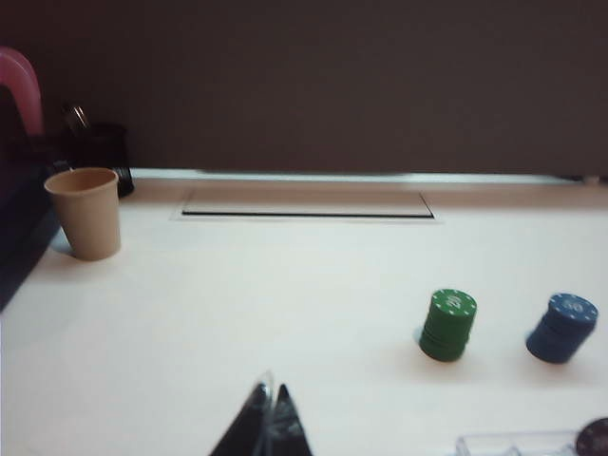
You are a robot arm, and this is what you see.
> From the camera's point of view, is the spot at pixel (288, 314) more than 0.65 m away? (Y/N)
N
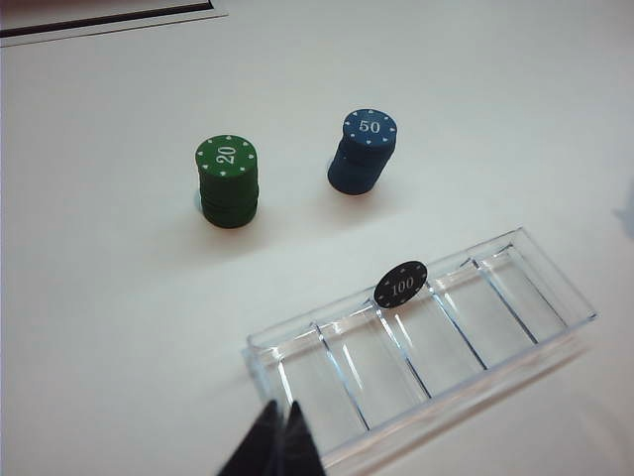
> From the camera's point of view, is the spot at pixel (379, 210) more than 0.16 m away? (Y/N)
Y
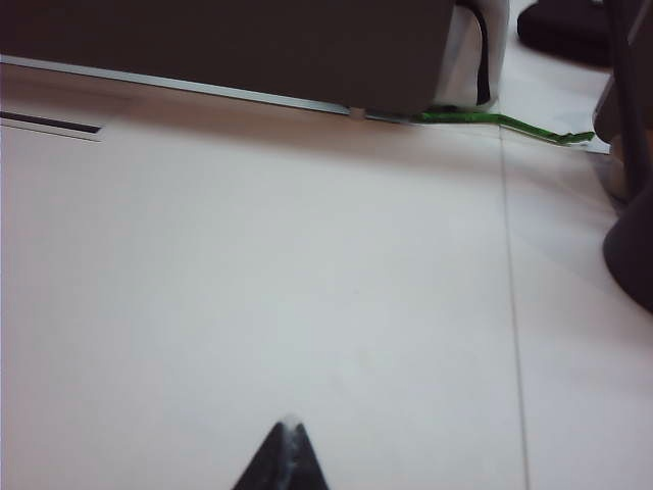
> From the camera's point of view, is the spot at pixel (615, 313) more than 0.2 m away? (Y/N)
Y
